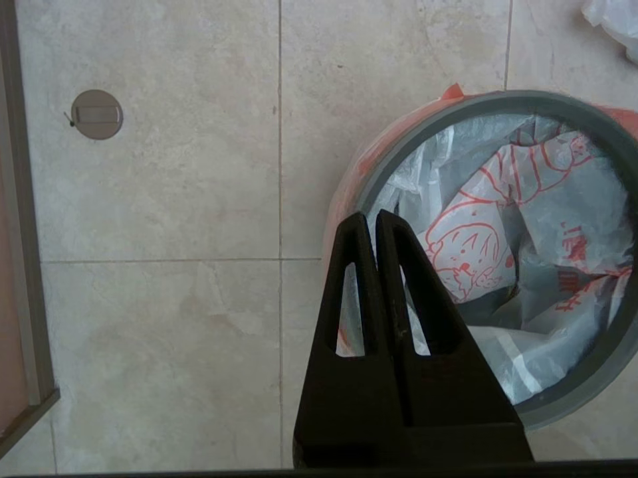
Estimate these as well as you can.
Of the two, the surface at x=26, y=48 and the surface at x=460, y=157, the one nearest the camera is the surface at x=460, y=157.
